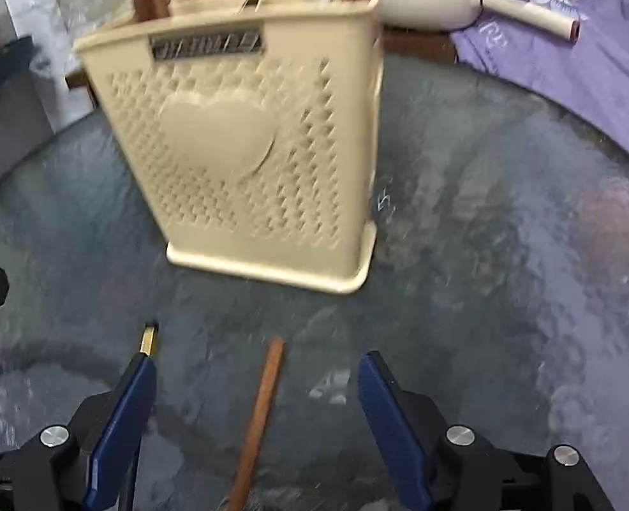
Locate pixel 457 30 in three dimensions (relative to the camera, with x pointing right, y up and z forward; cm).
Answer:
(27.7, 40.6, 60.3)

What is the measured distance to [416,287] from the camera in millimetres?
229

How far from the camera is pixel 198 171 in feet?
0.63

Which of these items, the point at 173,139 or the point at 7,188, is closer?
the point at 173,139

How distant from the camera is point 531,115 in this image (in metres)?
0.39

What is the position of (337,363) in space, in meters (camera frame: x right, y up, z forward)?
(0.013, -0.055, 0.197)

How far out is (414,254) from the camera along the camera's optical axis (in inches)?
9.74

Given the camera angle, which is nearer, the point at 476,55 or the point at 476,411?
the point at 476,411

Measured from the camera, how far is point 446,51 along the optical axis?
587 millimetres

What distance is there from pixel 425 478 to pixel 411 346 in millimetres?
136

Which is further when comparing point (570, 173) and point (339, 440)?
point (570, 173)

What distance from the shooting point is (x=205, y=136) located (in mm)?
170

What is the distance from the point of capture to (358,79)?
136 millimetres

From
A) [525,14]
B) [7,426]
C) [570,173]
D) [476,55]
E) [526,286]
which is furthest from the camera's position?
[476,55]

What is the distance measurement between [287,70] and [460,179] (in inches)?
8.23

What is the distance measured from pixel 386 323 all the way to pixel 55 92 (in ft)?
3.19

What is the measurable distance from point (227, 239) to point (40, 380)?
148 millimetres

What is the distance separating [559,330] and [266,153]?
0.637 feet

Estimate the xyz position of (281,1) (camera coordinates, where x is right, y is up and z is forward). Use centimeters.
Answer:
(-1.2, 13.2, 17.4)

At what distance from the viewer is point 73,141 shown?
1.351 ft

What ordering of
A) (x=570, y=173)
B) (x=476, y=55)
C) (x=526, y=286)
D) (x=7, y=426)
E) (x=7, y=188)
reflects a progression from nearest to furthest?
(x=7, y=426)
(x=526, y=286)
(x=570, y=173)
(x=7, y=188)
(x=476, y=55)

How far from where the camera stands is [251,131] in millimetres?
162

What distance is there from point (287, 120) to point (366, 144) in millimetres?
35
